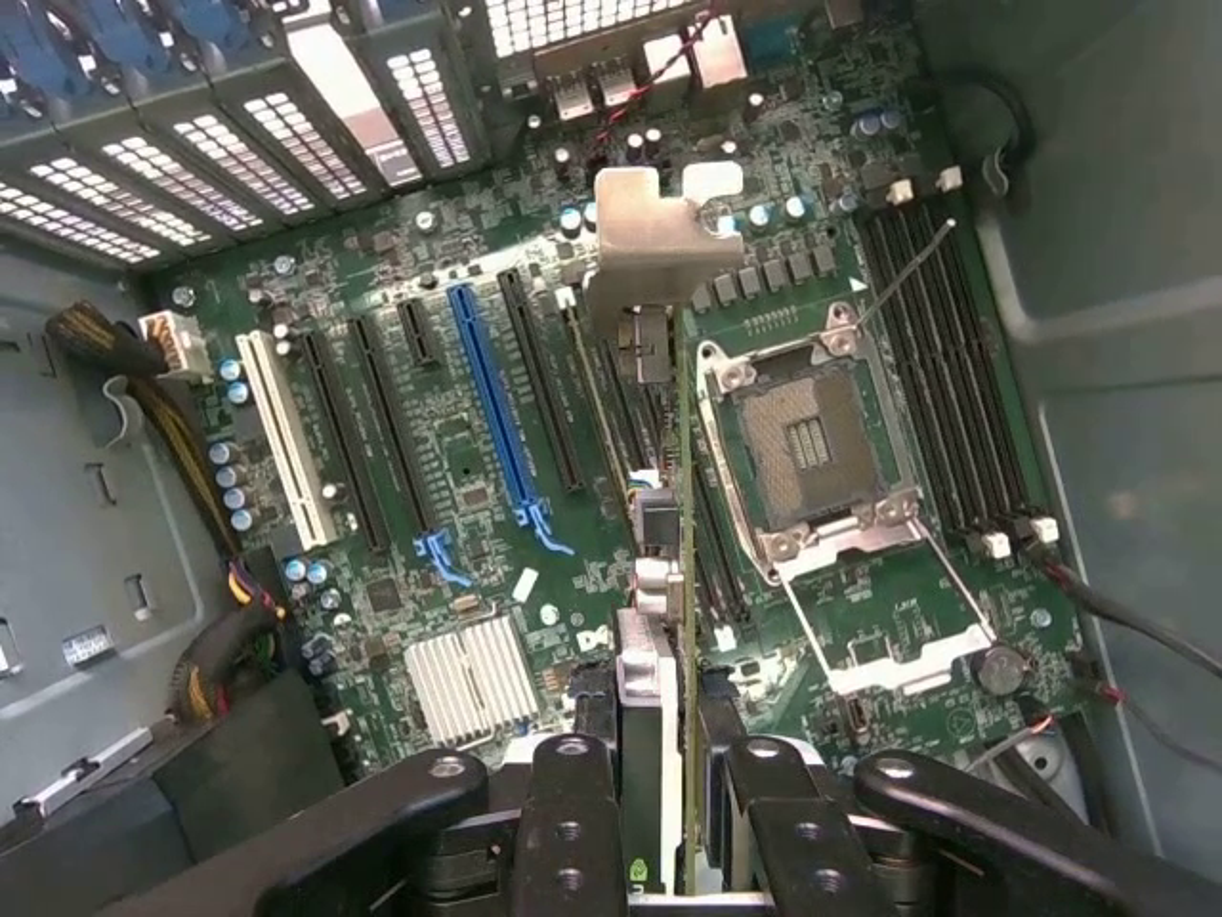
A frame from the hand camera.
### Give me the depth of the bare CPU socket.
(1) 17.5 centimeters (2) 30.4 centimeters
(2)

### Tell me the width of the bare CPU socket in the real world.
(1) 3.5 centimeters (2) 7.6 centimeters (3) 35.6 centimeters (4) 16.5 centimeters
(2)

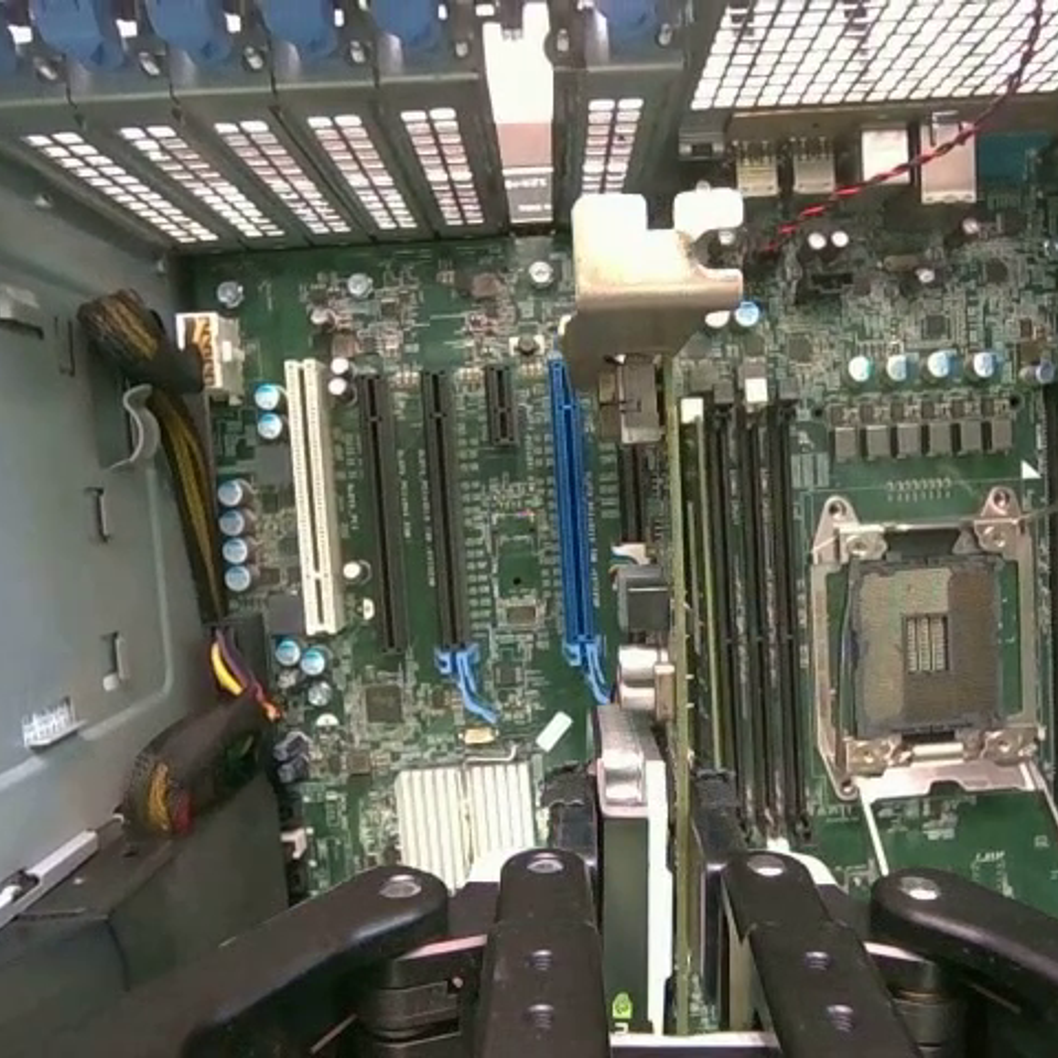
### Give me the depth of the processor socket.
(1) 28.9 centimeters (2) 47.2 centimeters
(1)

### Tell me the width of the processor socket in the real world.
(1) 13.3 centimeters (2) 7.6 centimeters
(2)

